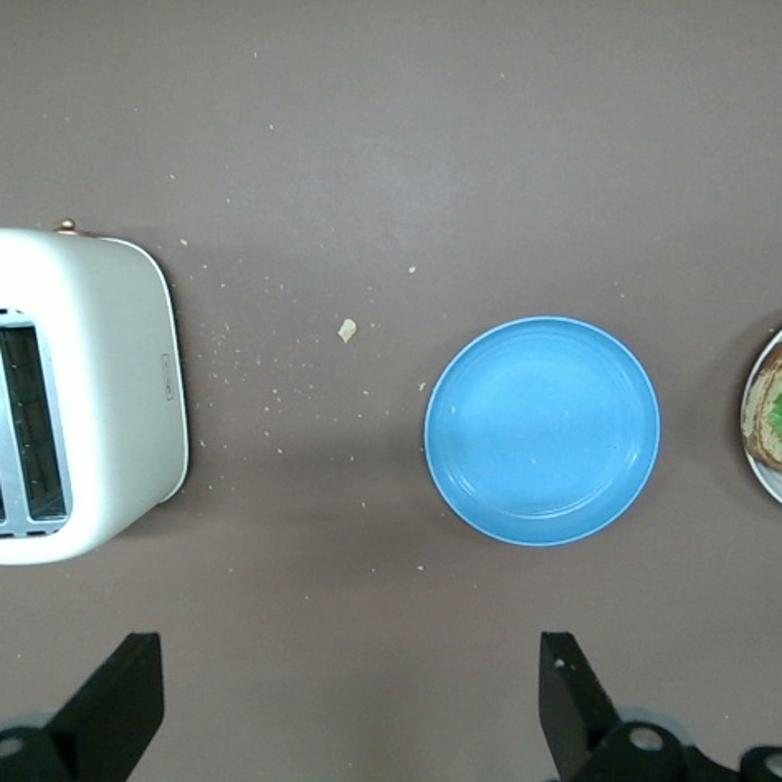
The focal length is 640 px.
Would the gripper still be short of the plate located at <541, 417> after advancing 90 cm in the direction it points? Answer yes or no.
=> No
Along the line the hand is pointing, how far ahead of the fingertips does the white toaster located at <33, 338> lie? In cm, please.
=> 27 cm
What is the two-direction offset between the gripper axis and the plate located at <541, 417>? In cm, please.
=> 14 cm right and 2 cm up
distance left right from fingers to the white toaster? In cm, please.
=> 23 cm left
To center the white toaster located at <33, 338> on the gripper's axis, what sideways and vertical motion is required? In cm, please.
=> 23 cm left and 8 cm up
